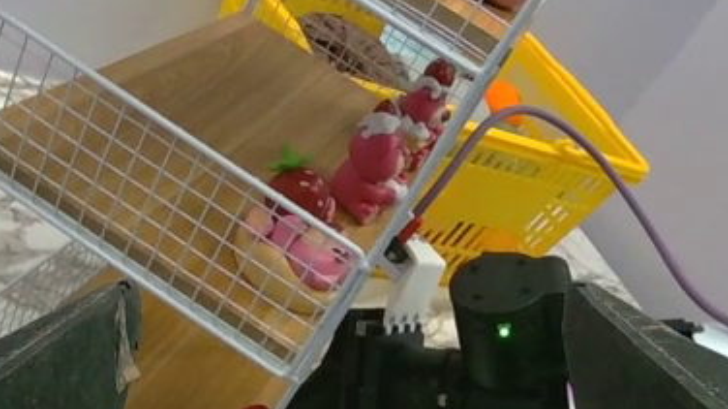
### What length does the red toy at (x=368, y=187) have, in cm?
I'd say 6.4 centimetres.

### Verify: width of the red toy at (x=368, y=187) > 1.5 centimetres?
Yes.

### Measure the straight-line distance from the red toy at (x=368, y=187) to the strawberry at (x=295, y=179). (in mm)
Looks like 89 millimetres.

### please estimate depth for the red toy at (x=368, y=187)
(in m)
Roughly 0.437 metres.

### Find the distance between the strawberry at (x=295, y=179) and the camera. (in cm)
Around 35.5 centimetres.

